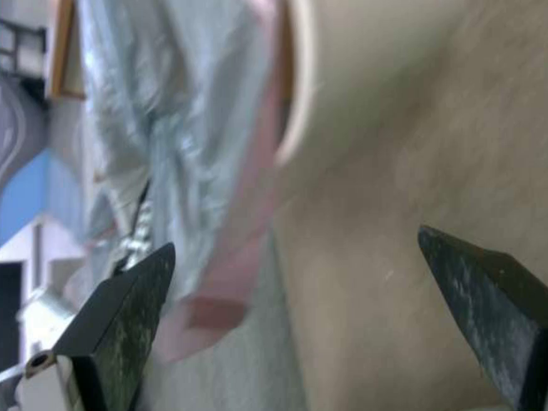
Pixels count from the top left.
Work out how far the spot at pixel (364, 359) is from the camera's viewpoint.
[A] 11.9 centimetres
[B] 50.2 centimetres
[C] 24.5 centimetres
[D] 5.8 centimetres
[B] 50.2 centimetres
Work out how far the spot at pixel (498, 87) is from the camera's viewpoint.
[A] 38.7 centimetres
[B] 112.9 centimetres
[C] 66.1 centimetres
[A] 38.7 centimetres
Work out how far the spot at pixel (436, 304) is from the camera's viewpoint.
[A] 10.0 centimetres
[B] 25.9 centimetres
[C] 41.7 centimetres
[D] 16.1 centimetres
[C] 41.7 centimetres
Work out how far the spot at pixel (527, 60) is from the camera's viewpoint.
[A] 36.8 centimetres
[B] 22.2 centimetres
[A] 36.8 centimetres
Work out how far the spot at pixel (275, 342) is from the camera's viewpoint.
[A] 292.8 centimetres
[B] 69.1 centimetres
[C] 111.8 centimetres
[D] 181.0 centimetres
[B] 69.1 centimetres
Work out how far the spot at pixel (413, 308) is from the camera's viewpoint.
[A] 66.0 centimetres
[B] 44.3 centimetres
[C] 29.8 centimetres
[B] 44.3 centimetres
